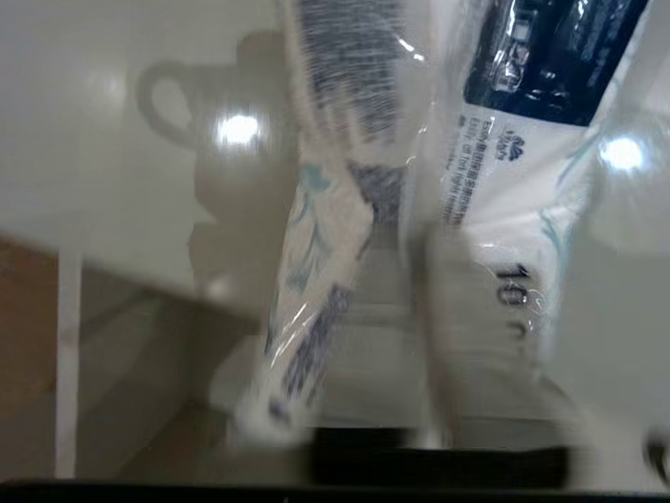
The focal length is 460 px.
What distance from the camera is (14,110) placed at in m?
0.209

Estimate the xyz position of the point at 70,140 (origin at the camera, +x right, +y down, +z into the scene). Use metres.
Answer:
(-0.116, -0.049, 0.209)

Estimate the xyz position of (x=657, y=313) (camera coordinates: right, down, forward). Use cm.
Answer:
(13.1, 2.5, 17.3)

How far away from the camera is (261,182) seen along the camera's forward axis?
197 mm

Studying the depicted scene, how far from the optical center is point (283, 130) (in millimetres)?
190

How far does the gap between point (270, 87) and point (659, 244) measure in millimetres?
166

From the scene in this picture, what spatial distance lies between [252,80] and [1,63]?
110 mm

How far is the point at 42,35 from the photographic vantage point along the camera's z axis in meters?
0.201

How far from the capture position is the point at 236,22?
0.607ft

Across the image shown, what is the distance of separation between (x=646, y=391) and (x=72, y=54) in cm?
27.8

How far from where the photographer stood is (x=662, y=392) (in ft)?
0.573

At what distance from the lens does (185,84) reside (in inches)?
7.66

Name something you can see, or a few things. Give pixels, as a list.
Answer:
- pack (518, 175)

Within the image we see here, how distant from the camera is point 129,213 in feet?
0.694
